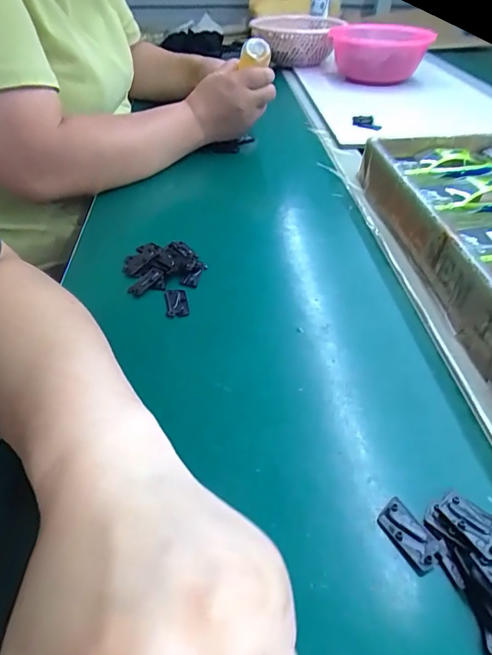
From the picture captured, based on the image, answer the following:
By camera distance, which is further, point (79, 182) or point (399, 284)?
point (79, 182)

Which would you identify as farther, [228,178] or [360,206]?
[228,178]

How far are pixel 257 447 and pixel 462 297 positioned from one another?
0.189 metres

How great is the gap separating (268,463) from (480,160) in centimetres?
42.6

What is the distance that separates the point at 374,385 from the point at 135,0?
113.9cm

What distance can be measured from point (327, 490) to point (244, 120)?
0.477 meters

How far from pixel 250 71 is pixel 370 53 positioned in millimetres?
283

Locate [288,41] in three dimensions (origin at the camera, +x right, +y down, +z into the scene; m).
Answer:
(0.076, -0.516, 0.779)

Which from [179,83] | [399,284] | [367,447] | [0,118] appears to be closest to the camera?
[367,447]

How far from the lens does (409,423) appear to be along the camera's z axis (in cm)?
27.2

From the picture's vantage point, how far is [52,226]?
60.5 cm

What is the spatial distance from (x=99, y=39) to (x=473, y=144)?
509mm

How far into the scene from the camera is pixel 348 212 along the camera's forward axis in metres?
0.481

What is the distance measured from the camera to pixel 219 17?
1.122 metres

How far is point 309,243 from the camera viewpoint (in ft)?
1.736

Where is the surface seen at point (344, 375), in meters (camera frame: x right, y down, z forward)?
(0.069, 0.034, 0.304)

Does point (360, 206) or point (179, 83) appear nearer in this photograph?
point (360, 206)

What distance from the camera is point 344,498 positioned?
23.5 cm

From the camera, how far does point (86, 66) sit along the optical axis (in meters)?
0.529

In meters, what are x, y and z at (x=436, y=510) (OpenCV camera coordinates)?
(0.100, 0.096, 0.226)

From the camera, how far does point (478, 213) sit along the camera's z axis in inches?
16.44

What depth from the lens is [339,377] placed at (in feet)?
0.990

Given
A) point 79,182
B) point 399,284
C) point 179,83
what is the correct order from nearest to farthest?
point 399,284 < point 79,182 < point 179,83
